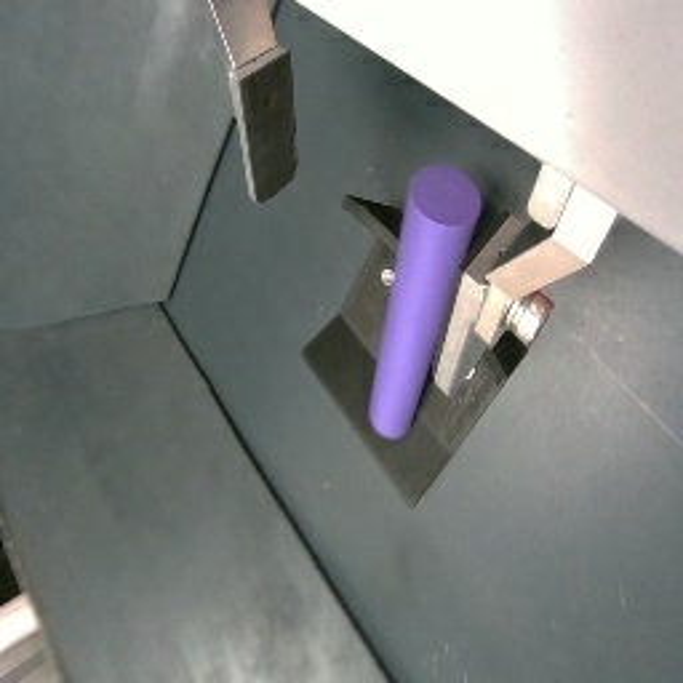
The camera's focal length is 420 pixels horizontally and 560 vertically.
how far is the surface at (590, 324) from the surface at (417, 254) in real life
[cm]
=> 13.5cm
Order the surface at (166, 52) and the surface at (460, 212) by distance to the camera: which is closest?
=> the surface at (460, 212)
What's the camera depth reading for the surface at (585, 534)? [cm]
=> 26.4cm
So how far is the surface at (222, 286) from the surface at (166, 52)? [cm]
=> 16.2cm
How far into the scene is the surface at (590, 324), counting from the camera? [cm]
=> 25.3cm
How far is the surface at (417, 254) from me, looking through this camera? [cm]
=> 19.2cm
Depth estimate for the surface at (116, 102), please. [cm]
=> 36.8cm
